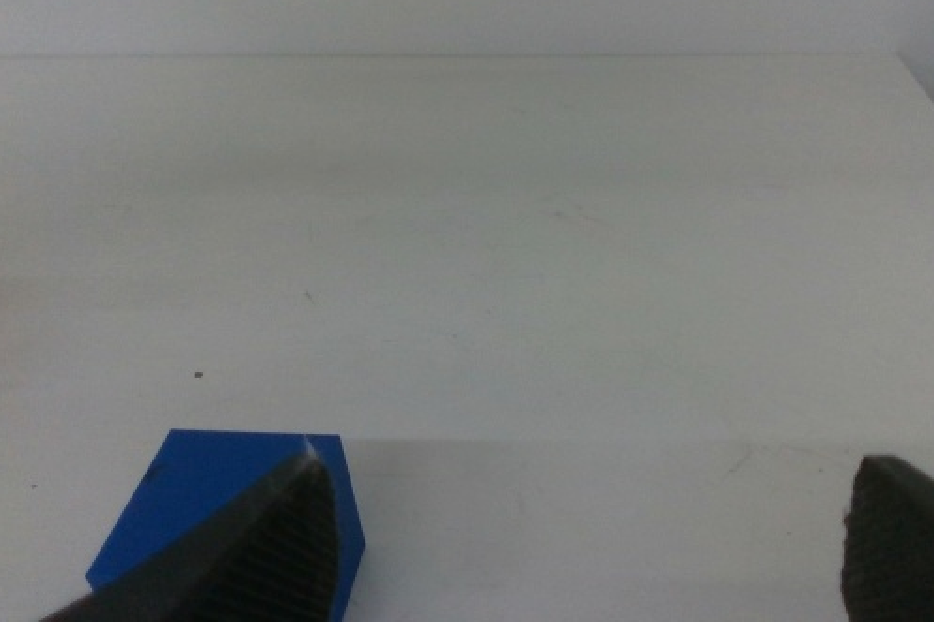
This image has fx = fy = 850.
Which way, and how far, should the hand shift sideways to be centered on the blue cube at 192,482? 108 mm left
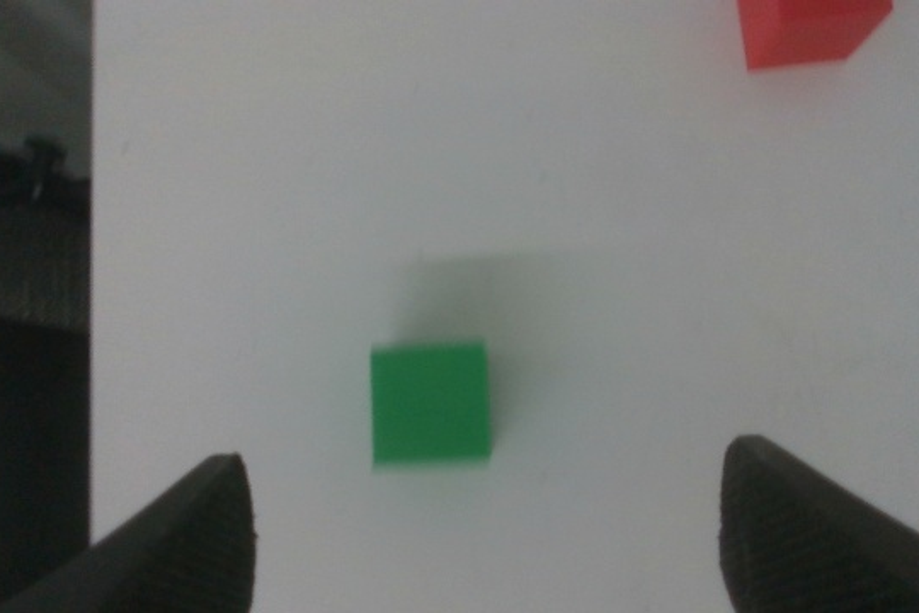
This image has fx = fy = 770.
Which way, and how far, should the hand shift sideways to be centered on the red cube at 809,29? 150 mm right
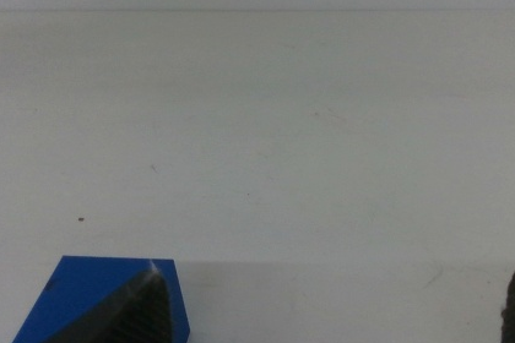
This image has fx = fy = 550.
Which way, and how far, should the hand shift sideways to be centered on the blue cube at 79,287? 107 mm left
